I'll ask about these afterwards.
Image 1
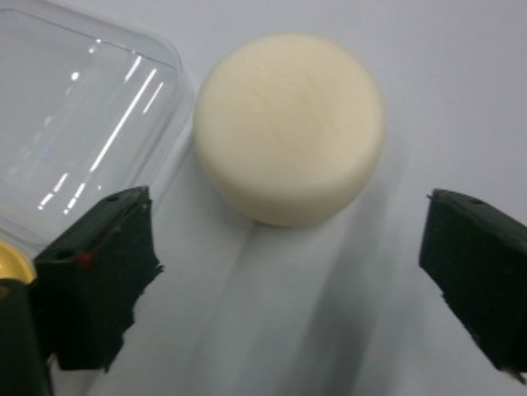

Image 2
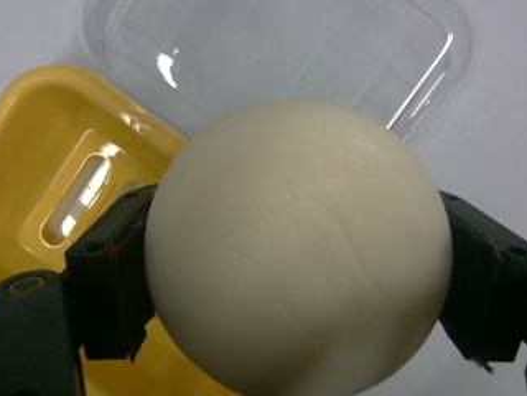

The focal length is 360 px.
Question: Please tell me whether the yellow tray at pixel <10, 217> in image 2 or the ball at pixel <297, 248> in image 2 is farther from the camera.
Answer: yellow tray

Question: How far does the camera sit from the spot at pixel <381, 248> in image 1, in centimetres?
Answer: 13.5

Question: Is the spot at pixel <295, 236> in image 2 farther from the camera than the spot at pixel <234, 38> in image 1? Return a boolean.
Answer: False

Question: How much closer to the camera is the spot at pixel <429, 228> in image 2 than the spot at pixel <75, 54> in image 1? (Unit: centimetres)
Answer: 9.8

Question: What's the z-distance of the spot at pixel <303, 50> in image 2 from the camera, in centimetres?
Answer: 14.7

